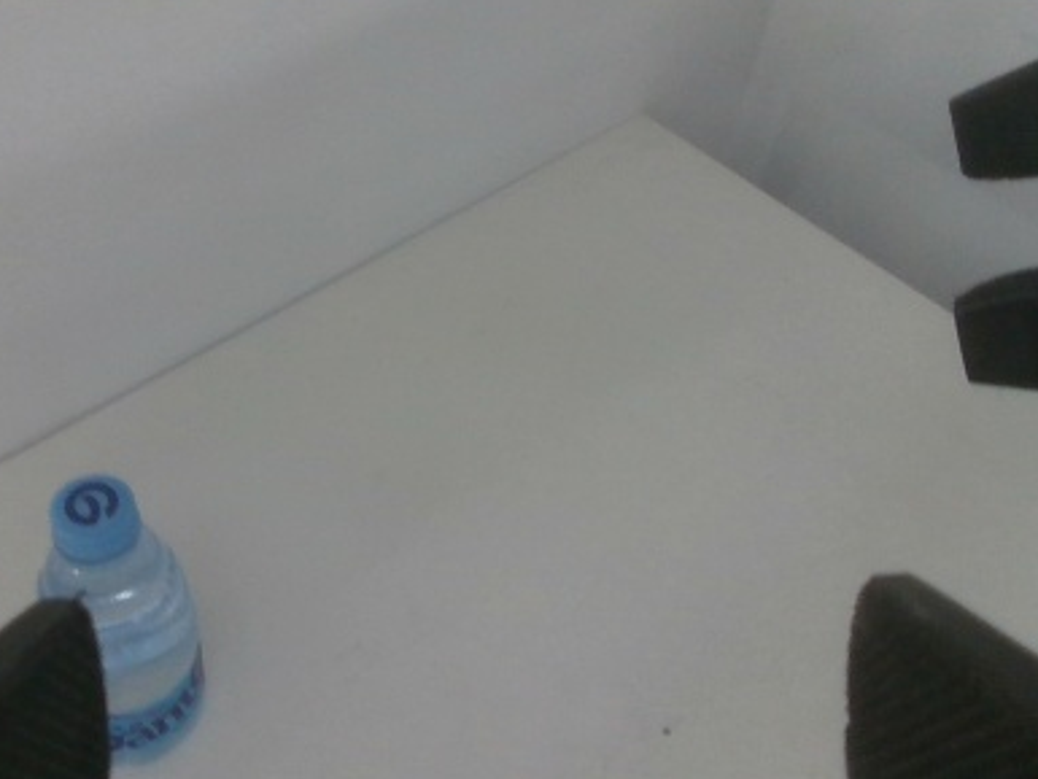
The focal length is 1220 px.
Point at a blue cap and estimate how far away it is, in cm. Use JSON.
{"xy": [95, 516], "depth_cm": 47.5}
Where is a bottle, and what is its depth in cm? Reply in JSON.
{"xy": [114, 567], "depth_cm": 47.2}
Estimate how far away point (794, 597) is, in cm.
65.3
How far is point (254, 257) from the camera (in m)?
0.72
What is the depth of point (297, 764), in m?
0.57
